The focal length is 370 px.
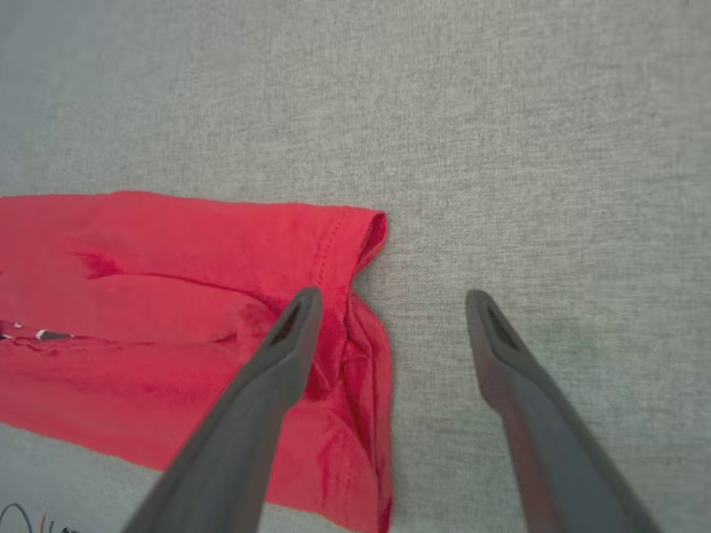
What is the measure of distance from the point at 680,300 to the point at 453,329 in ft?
0.237

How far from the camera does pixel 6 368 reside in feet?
0.776

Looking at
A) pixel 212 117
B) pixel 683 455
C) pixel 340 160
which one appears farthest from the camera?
pixel 212 117

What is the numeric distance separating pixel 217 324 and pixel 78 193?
0.479 feet

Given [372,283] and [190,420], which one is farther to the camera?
[190,420]

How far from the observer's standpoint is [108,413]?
0.653 feet

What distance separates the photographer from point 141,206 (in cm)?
19.0

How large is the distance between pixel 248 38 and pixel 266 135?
0.057 meters

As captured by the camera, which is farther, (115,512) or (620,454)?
(115,512)

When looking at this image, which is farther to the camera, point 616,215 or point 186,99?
point 186,99

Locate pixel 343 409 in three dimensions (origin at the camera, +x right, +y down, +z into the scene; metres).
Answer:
(-0.005, 0.056, 0.144)

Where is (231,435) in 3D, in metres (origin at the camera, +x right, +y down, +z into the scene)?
(-0.021, 0.029, 0.064)

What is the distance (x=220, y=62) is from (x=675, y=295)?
22.4cm

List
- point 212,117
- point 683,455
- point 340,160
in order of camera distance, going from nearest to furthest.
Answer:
point 683,455 → point 340,160 → point 212,117

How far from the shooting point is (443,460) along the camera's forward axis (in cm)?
13.4

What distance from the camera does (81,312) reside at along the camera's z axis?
0.666ft

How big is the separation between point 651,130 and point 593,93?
0.023 metres

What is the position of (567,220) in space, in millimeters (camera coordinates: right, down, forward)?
(73, -16, 120)

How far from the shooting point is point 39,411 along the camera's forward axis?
0.227 meters

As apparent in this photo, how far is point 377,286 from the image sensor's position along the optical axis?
0.146 meters

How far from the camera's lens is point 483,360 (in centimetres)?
8.8

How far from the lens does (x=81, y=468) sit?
8.83 inches

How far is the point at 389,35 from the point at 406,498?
19.1 cm
